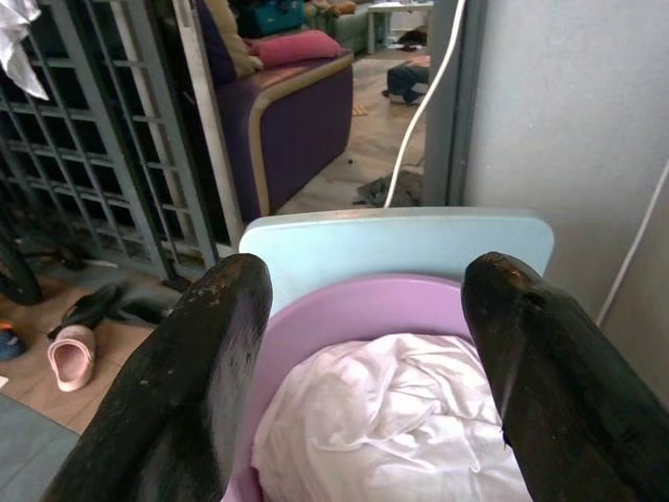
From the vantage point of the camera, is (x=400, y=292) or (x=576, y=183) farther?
(x=576, y=183)

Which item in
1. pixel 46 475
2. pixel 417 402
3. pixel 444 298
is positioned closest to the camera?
pixel 417 402

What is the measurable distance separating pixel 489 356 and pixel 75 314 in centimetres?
135.0

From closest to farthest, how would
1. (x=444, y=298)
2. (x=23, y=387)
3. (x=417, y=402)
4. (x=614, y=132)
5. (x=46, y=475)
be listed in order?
(x=417, y=402)
(x=444, y=298)
(x=614, y=132)
(x=46, y=475)
(x=23, y=387)

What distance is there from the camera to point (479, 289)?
93 millimetres

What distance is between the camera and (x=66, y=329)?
112.1 cm

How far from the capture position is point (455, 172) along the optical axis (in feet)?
2.580

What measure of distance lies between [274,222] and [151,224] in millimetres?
878

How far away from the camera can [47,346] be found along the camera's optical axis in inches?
45.76

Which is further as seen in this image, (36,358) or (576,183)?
(36,358)

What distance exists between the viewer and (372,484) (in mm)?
322

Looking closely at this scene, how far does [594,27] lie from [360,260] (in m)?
0.505

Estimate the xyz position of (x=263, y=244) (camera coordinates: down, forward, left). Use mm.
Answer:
(-7, 490, 85)

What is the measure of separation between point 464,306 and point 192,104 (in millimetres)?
1168

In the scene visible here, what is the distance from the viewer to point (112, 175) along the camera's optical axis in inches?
47.59

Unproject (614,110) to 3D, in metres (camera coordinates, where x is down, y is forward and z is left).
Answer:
(-0.222, 0.668, -0.436)

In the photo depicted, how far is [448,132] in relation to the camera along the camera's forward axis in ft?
2.439

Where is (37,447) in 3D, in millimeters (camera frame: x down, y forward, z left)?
(429, 928, 659)

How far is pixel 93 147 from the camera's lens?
1171 millimetres

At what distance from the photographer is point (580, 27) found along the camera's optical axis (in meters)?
0.627

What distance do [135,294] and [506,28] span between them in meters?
1.190

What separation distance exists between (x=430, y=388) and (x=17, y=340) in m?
1.212

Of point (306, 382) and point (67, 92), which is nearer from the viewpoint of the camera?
point (306, 382)
